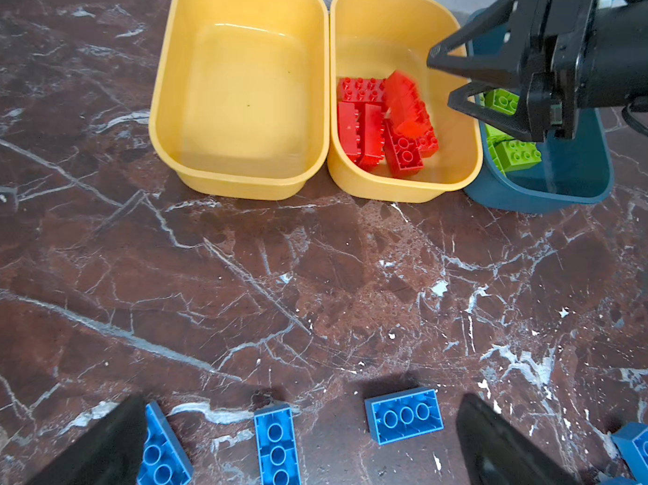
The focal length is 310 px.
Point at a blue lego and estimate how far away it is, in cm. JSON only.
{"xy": [273, 421], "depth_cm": 27.1}
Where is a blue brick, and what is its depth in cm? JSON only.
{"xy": [403, 414], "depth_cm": 29.3}
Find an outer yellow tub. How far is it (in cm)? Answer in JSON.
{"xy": [242, 99], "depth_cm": 37.1}
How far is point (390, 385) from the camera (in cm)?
31.2
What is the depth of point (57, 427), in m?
0.258
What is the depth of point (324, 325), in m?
0.318
